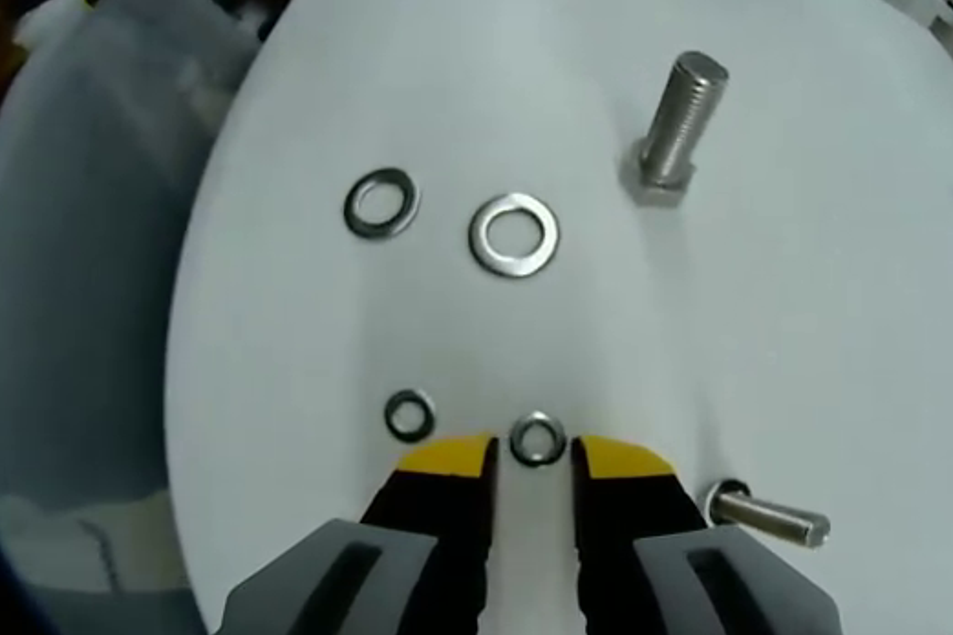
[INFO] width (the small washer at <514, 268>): 3.5 centimetres
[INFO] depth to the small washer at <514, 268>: 14.6 centimetres
